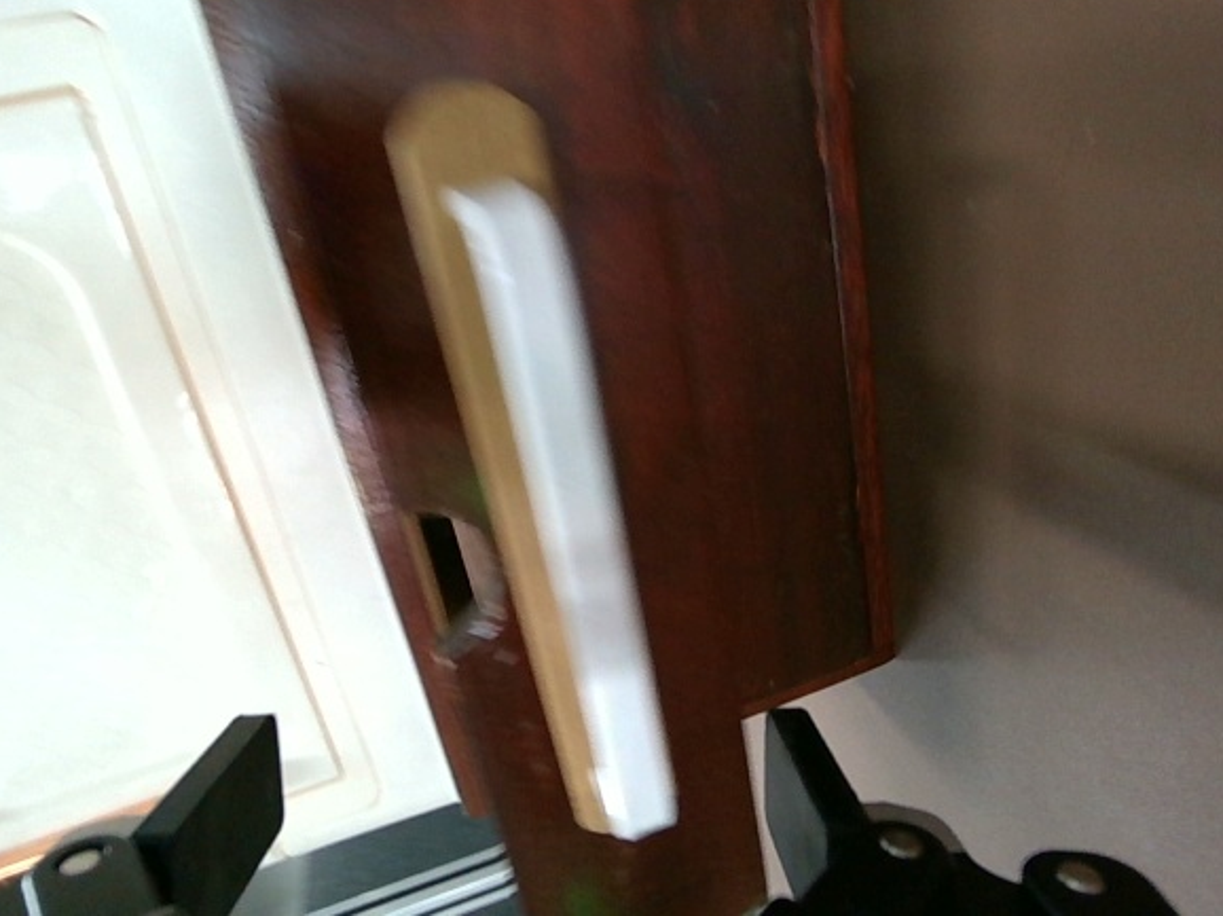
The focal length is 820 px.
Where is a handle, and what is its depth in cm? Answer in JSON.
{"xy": [553, 515], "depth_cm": 17.4}
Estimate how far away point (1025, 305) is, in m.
0.245
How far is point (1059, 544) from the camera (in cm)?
26.1
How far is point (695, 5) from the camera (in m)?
0.274
